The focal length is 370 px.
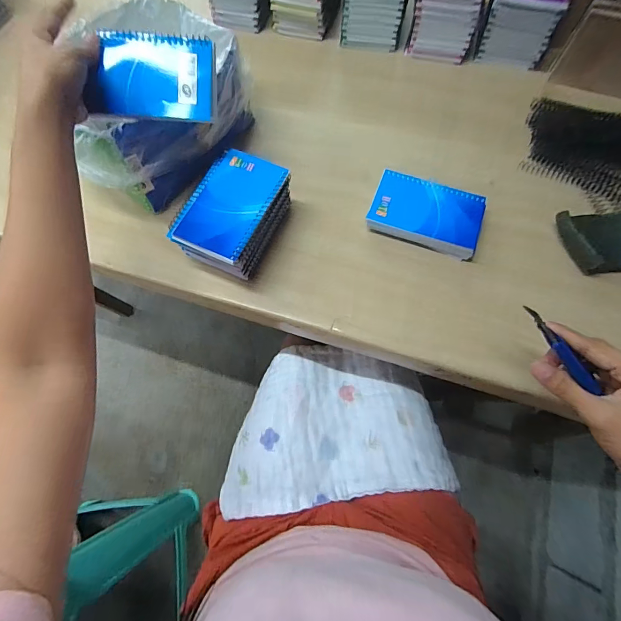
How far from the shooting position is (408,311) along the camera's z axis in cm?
44.3

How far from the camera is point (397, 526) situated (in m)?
0.49

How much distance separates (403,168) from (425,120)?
0.375ft

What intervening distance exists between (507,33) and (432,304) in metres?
0.44

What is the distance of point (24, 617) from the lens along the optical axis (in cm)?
17.6

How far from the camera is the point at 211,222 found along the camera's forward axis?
0.40m

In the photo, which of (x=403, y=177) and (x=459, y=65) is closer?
(x=403, y=177)

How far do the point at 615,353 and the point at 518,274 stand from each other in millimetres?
172

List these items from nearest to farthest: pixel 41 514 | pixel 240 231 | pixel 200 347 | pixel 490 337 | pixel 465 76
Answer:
pixel 41 514 → pixel 240 231 → pixel 490 337 → pixel 465 76 → pixel 200 347

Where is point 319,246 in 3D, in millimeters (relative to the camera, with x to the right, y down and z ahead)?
(10, -85, 469)

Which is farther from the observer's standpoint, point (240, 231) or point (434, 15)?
point (434, 15)

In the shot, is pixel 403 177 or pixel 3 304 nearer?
pixel 3 304

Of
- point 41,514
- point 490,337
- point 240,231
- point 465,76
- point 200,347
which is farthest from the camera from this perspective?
point 200,347

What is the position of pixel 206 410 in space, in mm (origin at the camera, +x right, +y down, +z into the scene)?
(-370, 341, 1323)

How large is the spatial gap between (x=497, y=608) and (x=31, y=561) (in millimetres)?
1398

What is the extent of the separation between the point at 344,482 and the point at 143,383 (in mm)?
1057

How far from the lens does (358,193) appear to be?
19.45 inches

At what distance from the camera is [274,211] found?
438 millimetres

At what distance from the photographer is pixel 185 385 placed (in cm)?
134.4

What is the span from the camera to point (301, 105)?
583 mm

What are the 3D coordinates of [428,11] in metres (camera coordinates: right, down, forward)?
(0.174, -0.446, 0.510)

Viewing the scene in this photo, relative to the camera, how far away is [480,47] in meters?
0.55

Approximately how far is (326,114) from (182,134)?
25.8 centimetres
